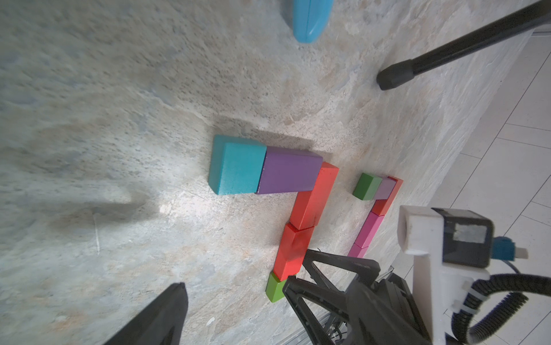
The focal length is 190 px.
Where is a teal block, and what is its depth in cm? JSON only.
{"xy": [238, 153], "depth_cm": 10.7}
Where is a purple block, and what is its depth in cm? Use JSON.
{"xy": [291, 167], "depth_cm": 13.7}
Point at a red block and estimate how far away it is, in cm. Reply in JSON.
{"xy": [310, 201], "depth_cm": 17.0}
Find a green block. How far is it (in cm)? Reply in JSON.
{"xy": [370, 181], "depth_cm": 23.2}
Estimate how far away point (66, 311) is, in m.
0.10
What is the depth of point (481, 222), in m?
0.13
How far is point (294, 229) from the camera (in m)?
0.18
